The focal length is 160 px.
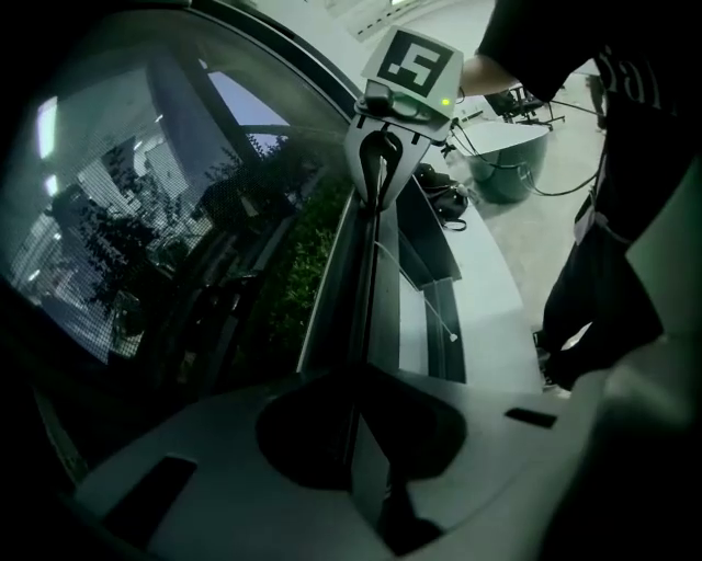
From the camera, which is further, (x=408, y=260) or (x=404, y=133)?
(x=408, y=260)

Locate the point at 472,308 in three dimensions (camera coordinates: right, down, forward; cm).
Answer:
(54.8, 12.9, 66.4)

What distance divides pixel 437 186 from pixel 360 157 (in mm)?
953

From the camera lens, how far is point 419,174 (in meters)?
0.856

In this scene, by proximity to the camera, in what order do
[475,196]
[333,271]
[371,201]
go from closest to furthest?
1. [333,271]
2. [371,201]
3. [475,196]

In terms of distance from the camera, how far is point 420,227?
56.4 cm

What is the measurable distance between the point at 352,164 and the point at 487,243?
37.03 inches

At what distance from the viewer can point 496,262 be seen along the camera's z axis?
687 mm

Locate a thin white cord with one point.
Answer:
(433, 307)

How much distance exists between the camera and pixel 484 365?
525mm

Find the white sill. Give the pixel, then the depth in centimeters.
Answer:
[483, 295], 66.1 centimeters

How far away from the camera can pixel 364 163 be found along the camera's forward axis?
6.96 inches

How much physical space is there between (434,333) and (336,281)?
27.59 inches

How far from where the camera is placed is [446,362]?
592 mm

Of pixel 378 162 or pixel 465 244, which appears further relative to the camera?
pixel 465 244

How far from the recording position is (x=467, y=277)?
740mm

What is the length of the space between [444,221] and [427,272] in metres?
0.454

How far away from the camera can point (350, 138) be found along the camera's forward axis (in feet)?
0.525

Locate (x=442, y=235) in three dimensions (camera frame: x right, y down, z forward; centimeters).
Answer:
(34.0, -17.5, 57.6)
